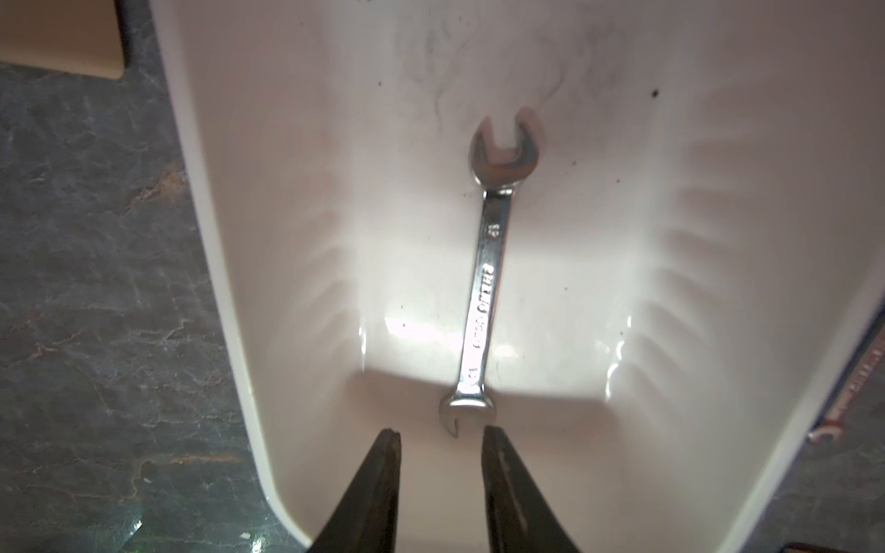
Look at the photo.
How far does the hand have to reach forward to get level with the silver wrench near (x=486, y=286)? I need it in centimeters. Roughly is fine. Around 7 cm to go.
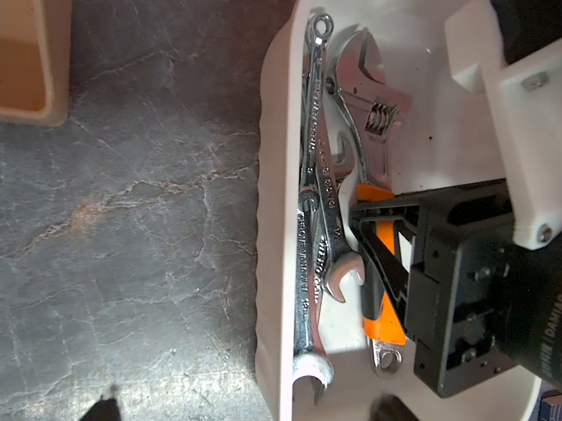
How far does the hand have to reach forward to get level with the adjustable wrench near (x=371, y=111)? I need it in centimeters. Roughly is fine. Around 17 cm to go.
